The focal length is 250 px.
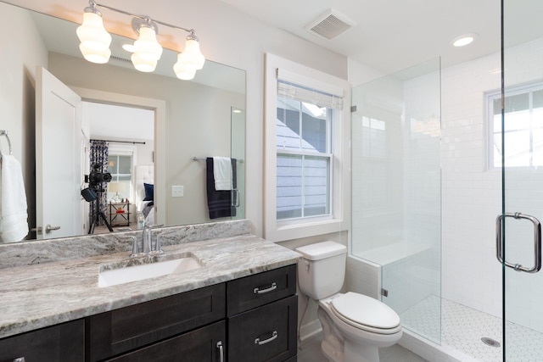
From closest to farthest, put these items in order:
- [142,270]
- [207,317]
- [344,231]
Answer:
[207,317] → [142,270] → [344,231]

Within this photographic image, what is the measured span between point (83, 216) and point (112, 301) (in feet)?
2.24

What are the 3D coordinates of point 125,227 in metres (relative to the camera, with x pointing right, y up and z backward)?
(-0.78, -0.25, -1.35)

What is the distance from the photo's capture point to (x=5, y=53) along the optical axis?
106cm

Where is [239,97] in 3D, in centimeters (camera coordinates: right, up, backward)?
(-22, 58, -173)

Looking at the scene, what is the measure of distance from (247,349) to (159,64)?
156cm

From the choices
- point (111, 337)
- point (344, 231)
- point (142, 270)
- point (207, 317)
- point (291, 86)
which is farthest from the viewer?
point (344, 231)

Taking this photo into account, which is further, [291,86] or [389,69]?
[389,69]

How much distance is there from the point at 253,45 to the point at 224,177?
0.96 metres

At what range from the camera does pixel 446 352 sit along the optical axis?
1.74m

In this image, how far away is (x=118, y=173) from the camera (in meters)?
1.37

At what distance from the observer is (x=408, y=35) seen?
1.98 meters

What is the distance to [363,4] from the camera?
1.62 metres

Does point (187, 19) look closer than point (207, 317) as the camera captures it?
No

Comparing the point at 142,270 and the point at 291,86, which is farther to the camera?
the point at 291,86

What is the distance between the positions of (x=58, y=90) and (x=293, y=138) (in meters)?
1.53

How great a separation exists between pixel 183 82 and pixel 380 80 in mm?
1765

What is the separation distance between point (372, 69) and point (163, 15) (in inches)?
80.3

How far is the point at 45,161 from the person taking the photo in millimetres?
1184

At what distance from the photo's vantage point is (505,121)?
1237 mm

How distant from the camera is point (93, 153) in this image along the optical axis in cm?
133

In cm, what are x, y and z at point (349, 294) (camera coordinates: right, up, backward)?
(56, -82, -180)

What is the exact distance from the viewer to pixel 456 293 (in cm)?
254
